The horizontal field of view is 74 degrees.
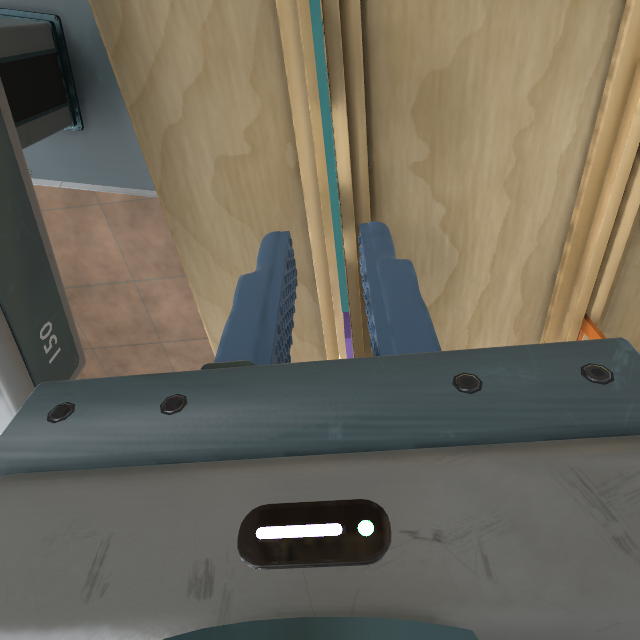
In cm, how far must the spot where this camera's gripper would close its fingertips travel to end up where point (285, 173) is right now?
18.3

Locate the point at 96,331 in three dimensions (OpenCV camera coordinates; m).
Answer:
(-0.757, 0.039, 1.442)

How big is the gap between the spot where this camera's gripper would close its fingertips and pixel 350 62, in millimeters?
177

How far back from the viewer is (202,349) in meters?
1.487

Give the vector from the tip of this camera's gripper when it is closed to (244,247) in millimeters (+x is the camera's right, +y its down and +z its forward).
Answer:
(-66, -35, 198)

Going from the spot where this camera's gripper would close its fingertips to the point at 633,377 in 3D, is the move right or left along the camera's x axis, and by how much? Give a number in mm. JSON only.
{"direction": "right", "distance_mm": 47}

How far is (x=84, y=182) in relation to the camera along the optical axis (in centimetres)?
88.2

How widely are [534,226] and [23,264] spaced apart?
1.238ft

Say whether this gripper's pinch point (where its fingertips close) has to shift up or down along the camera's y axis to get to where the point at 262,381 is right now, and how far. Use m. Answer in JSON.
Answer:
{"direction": "down", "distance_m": 0.037}

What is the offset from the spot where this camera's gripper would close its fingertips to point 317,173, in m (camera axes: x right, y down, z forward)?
(-0.004, -0.078, 0.141)

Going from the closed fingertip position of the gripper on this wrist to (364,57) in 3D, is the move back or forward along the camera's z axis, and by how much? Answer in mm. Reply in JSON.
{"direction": "forward", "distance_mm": 115}

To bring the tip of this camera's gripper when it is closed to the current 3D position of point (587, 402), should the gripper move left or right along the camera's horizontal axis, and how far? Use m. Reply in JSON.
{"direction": "right", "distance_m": 0.038}

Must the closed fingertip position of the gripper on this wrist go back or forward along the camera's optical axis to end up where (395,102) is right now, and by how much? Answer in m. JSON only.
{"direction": "forward", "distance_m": 0.130}

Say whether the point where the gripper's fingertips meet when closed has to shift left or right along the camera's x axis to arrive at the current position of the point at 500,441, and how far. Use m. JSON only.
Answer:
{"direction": "right", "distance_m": 0.024}

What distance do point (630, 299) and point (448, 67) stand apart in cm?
27.0

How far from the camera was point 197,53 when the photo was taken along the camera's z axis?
10.86 inches

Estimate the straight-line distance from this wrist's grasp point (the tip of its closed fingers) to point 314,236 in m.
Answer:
0.187

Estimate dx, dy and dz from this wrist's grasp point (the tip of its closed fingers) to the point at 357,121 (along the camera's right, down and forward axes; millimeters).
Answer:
(23, -110, 131)

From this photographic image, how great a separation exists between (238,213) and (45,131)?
59.6cm

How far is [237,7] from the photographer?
0.857ft
